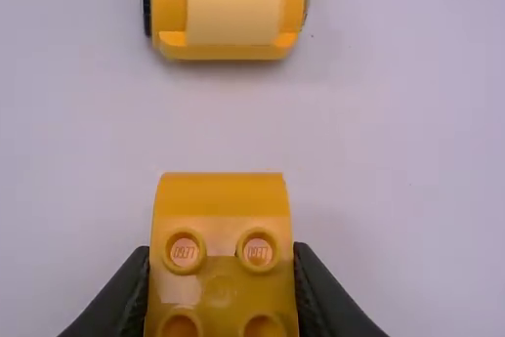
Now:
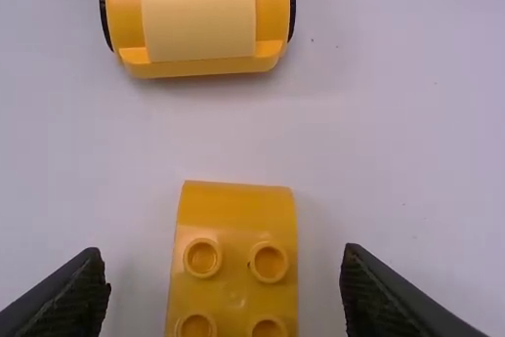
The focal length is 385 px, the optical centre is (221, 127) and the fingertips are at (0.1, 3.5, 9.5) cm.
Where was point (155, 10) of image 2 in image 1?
[199, 0]
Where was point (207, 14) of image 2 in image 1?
[241, 6]
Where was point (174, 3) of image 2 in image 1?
out of view
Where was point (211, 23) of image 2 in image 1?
[243, 15]
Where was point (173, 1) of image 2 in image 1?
out of view
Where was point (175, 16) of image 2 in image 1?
[215, 6]
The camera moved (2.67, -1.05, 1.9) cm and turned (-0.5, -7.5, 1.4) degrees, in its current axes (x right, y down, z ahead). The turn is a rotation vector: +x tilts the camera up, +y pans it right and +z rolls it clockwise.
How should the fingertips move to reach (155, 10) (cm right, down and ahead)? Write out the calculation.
Match in image 1: (199, 0)
Lens distortion: small
Corrected for the turn = (199, 0) rotated by (0.5, 7.5, -1.4) degrees = (246, -4)
Shift in x = 246 - 155 = 91 px
Pixels from centre = 246 - 221 = 25 px
Depth = (focal length · move right - pixels from centre · move ahead) / shift = (385 · 2.67 - 25 · 1.9) / 91 = (1027.95 - 47.5) / 91 = 980.45 / 91 = 10.8 cm
Right of the camera = (x - centre x) · depth / focal length = (155 - 221) · 10.8 / 385 = -1.9 cm
Down from the camera = (y - centre y) · depth / focal length = (10 - 127) · 10.8 / 385 = -3.3 cm
Offset = (right, down, depth) - fingertips = (-1.9, -3.3, 10.8) - (0.1, 3.5, 9.5) = (-2.0, -6.8, 1.3) cm
If I closed now, would that point be between the fingertips? no
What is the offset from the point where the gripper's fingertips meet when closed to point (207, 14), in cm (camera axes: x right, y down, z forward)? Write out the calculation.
Match in image 1: (241, 6)
Lens distortion: small
Corrected for the turn = (241, 6) rotated by (0.5, 7.5, -1.4) degrees = (289, -1)
Shift in x = 289 - 207 = 82 px
Pixels from centre = 289 - 221 = 68 px
Depth = (focal length · move right - pixels from centre · move ahead) / shift = (385 · 2.67 - 68 · 1.9) / 82 = (1027.95 - 129.2) / 82 = 898.75 / 82 = 11.0 cm
Right of the camera = (x - centre x) · depth / focal length = (207 - 221) · 11.0 / 385 = -0.4 cm
Down from the camera = (y - centre y) · depth / focal length = (14 - 127) · 11.0 / 385 = -3.2 cm
Offset = (right, down, depth) - fingertips = (-0.4, -3.2, 11.0) - (0.1, 3.5, 9.5) = (-0.5, -6.7, 1.5) cm
If I closed now, would that point be between the fingertips? no
